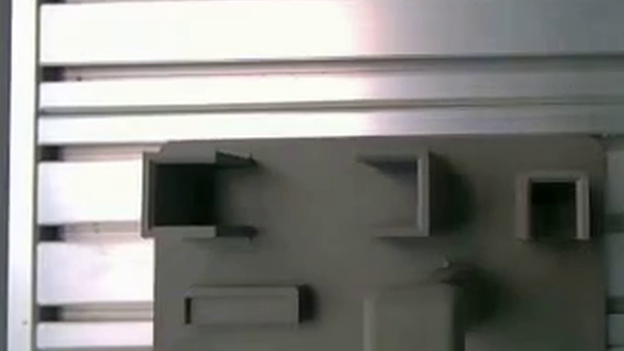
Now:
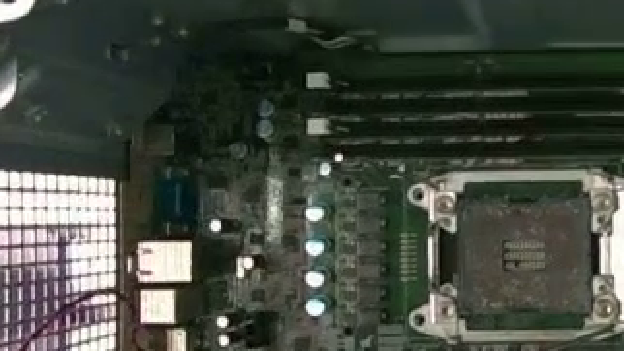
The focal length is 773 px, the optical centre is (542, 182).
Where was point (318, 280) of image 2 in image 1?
out of view
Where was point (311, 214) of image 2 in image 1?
out of view
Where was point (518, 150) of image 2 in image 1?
out of view
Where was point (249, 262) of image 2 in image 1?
out of view
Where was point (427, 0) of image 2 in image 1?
out of view
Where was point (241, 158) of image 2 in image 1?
out of view
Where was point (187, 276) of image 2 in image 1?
out of view
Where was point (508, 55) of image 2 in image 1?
out of view
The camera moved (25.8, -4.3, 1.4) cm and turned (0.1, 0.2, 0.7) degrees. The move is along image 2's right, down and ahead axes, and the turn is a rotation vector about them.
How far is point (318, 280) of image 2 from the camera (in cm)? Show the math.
In image 1: out of view, so can't triangulate
Estimated depth ≈ 33.6 cm
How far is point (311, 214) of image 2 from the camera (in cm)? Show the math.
In image 1: out of view, so can't triangulate
Estimated depth ≈ 33.7 cm
